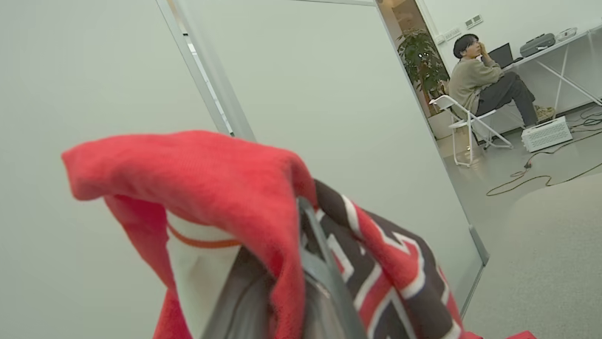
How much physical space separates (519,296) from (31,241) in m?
0.837

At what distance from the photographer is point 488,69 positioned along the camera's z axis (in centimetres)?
315.5

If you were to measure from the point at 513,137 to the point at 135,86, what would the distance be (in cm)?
366.1

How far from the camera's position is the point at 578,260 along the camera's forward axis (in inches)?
28.65

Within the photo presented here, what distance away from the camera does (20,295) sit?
0.402m

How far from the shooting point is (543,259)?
788mm

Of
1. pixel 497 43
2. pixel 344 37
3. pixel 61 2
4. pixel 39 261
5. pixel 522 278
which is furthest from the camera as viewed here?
pixel 497 43

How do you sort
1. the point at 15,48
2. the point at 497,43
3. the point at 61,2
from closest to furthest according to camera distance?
the point at 15,48 → the point at 61,2 → the point at 497,43

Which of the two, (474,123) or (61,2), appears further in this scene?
(474,123)

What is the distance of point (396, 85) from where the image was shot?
1406 mm

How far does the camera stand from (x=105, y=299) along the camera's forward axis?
0.471 metres

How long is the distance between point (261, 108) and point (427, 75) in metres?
3.491

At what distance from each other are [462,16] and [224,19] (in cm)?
347.1

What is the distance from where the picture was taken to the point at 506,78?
318.5 centimetres

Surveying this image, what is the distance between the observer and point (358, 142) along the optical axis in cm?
109.9

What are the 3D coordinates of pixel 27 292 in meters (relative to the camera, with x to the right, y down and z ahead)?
(-0.340, 0.154, 0.408)

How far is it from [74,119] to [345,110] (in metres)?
0.754

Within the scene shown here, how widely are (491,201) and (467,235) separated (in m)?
1.135

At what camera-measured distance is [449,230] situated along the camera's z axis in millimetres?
1325

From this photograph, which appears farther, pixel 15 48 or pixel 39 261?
pixel 15 48

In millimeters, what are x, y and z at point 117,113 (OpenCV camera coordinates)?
(-311, -96, 591)

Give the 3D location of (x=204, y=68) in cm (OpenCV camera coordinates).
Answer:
(-20.8, -22.1, 78.2)

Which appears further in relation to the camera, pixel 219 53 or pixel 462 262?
pixel 462 262
